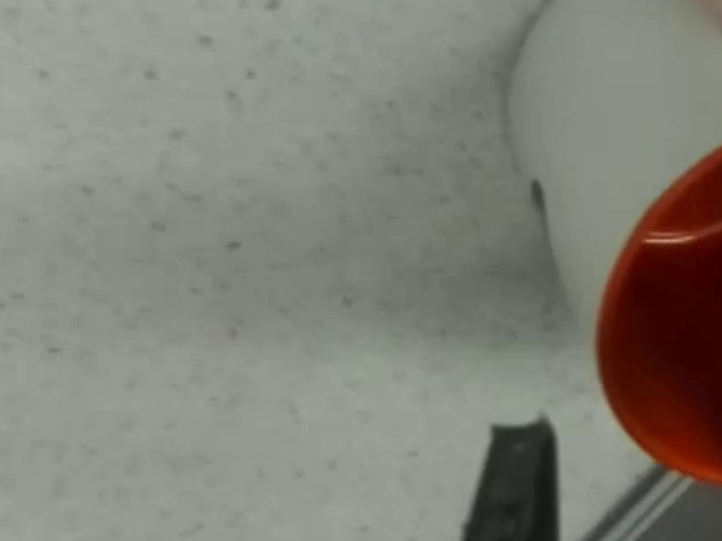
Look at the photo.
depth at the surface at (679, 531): 348 millimeters
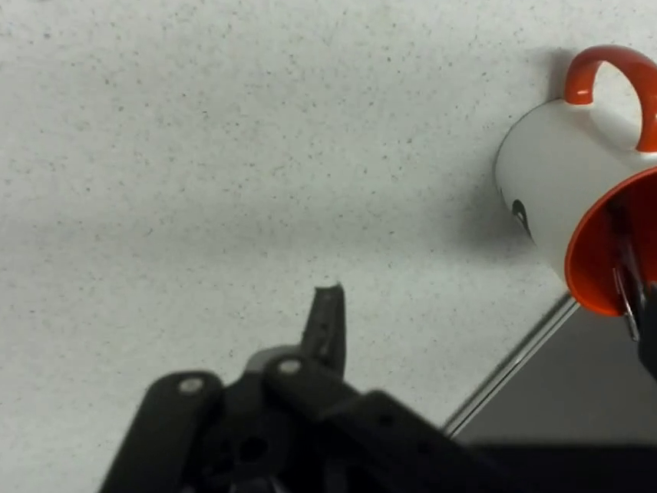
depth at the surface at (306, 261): 358 millimeters
